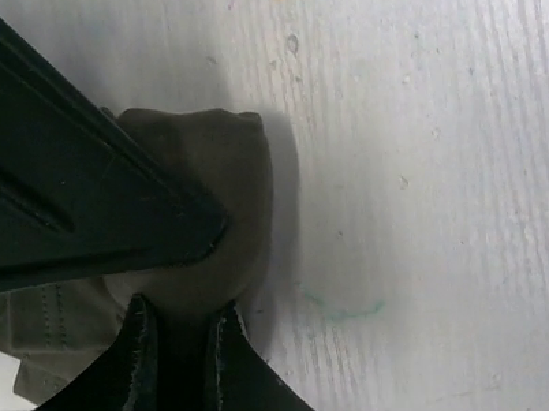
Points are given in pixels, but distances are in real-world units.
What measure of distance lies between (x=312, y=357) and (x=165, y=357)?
0.057m

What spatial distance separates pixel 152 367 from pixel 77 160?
1.85 inches

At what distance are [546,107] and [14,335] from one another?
0.168 metres

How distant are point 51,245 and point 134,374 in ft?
0.115

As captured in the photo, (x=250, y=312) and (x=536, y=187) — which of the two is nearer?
(x=536, y=187)

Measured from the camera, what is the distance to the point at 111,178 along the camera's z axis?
0.369 feet

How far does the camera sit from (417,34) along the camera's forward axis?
14.5 cm

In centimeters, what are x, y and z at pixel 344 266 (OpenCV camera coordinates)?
(2.1, 1.9, 16.3)

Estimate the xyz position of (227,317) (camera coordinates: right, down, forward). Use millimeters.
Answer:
(-11, 27, 126)

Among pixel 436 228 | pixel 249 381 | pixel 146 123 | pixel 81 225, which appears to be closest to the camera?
pixel 249 381

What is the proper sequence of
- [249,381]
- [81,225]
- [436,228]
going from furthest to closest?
[436,228]
[81,225]
[249,381]

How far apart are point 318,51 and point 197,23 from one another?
3.7 cm

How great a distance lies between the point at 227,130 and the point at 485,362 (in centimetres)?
10.1

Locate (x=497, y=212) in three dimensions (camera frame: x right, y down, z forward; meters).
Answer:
(0.061, 0.002, 0.151)

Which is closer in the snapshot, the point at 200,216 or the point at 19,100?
the point at 19,100

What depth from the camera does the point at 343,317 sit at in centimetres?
16.6

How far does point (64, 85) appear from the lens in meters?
0.101

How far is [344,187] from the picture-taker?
6.20 inches

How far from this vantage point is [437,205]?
15.3cm

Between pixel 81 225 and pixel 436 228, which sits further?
pixel 436 228

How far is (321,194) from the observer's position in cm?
15.9

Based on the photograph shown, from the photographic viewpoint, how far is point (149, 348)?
0.112m

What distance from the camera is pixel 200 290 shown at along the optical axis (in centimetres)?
13.2
